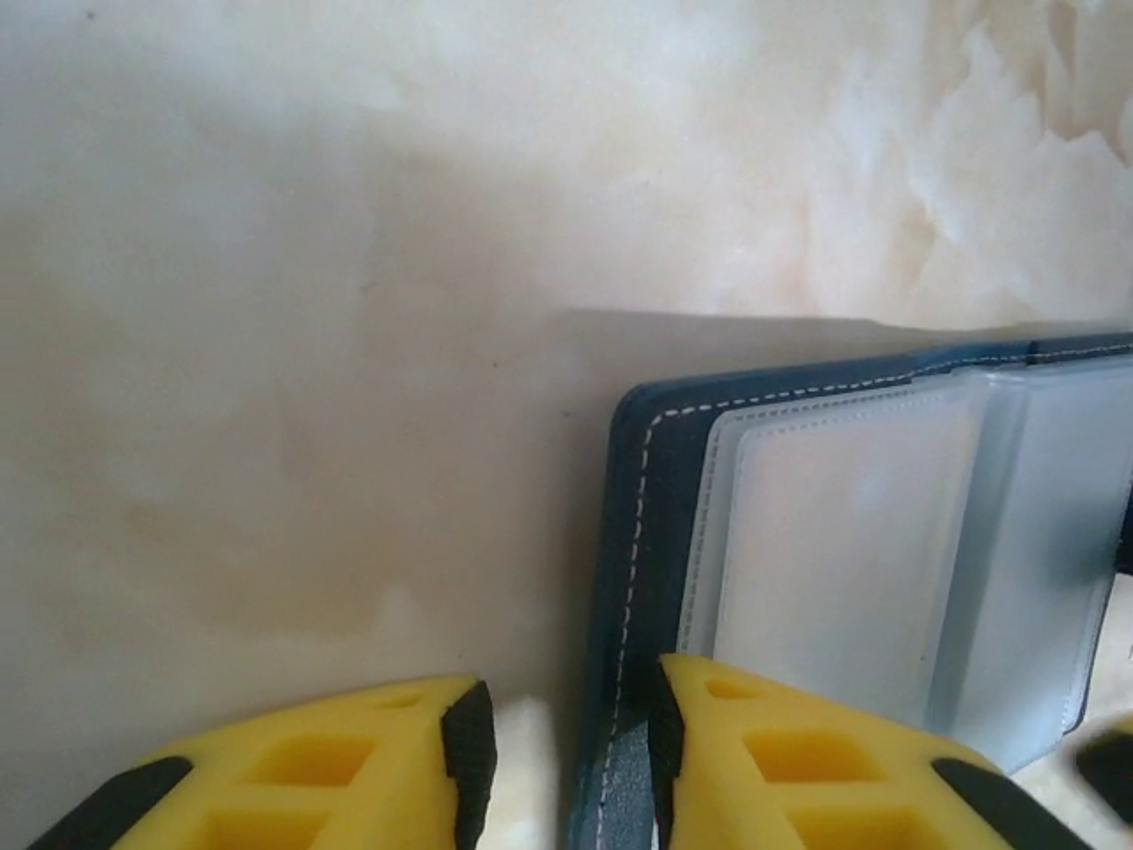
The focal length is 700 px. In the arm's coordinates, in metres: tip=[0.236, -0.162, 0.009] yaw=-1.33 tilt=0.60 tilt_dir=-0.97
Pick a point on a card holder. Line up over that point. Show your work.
Card holder: pixel (882, 535)
Going straight down, the gripper lands at: (560, 685)
Offset right in the picture ≈ 0.064 m
Offset up in the picture ≈ 0.009 m
Picture right, in the arm's axes = (cos(yaw), sin(yaw)) = (cos(-1.33), sin(-1.33)) = (0.238, -0.971)
Picture up, in the arm's axes = (-sin(yaw), cos(yaw)) = (0.971, 0.238)
Move = offset right * picture right + offset up * picture up = 0.064 * (0.238, -0.971) + 0.009 * (0.971, 0.238) = (0.024, -0.060) m
Target = tip + move = (0.236, -0.162) + (0.024, -0.060) = (0.260, -0.222) m
Distance to move = sqrt(0.024^2 + (-0.060)^2) = 0.065 m
Lined up before the move (within 0.02 m)? 0.065 >= 0.02, so no
